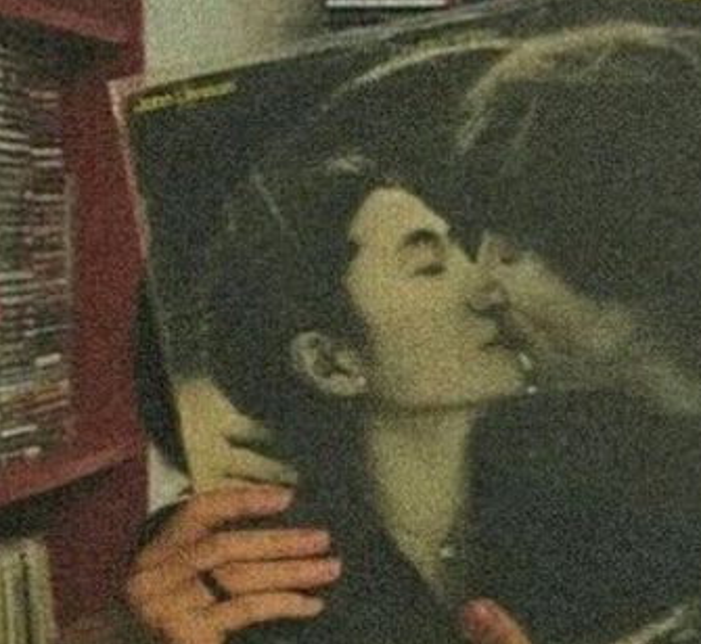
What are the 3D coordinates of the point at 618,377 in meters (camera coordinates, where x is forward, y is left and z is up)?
(0.89, -0.11, -0.02)

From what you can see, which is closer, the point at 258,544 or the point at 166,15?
the point at 258,544

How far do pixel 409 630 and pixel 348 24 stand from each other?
4.68 ft

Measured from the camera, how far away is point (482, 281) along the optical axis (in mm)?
898

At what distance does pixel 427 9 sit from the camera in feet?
7.27

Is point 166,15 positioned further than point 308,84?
Yes

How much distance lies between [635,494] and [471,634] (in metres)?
0.09

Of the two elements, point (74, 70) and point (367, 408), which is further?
point (74, 70)

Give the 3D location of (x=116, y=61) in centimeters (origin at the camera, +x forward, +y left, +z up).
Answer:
(238, 25, 28)

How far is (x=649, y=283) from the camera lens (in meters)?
0.88

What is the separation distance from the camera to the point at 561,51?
2.90ft

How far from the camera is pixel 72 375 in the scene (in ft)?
7.74

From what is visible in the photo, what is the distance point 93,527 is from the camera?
233 centimetres

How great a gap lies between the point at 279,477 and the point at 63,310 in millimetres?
1428

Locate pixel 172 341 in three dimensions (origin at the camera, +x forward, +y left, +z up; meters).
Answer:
(0.95, 0.08, -0.01)

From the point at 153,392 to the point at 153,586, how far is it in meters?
0.13

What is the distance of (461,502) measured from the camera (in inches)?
36.0

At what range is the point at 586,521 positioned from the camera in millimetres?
901

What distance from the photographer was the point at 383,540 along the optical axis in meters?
0.92

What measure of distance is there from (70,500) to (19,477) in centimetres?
26

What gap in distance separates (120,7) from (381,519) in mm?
1528
